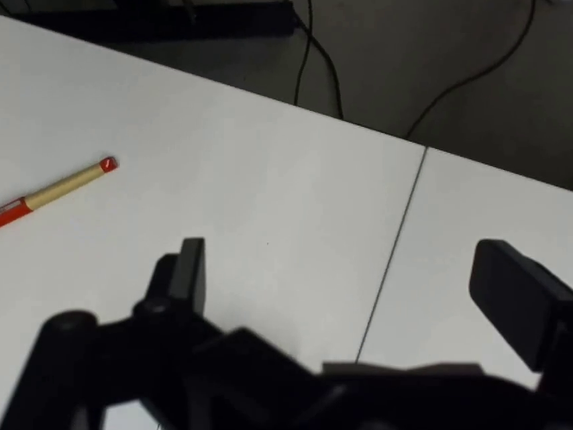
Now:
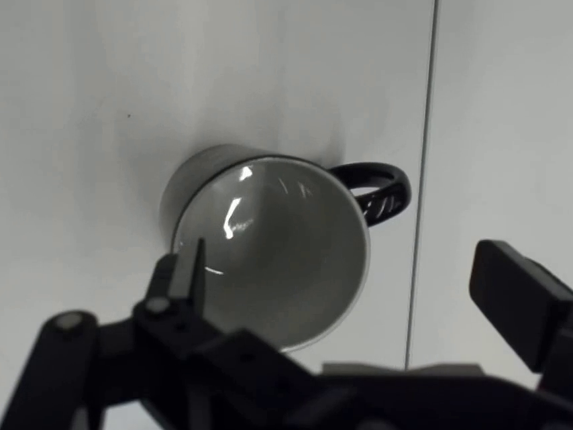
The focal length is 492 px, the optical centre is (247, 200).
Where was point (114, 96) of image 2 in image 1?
hidden
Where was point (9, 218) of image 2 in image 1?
hidden
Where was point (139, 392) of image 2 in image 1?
on the gripper
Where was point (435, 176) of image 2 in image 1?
hidden
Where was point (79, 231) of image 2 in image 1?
hidden
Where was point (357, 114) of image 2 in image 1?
[311, 340]
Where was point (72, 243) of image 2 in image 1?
hidden
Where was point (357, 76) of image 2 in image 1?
[317, 317]
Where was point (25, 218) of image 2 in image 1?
hidden
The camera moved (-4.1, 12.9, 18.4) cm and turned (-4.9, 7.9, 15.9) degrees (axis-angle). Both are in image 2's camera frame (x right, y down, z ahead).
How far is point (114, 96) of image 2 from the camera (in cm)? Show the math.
Match in image 1: hidden, so can't triangulate
Depth ≈ 26.3 cm
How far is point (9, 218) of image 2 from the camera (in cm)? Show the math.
Match in image 1: hidden, so can't triangulate
Depth ≈ 26.2 cm
